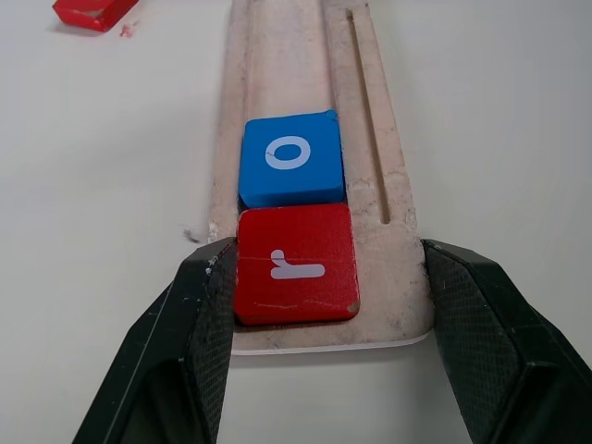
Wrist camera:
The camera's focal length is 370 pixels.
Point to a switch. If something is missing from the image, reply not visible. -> not visible
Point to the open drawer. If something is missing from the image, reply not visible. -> not visible
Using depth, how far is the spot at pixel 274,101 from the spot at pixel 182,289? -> about 80 millimetres
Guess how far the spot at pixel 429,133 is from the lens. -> about 111 millimetres
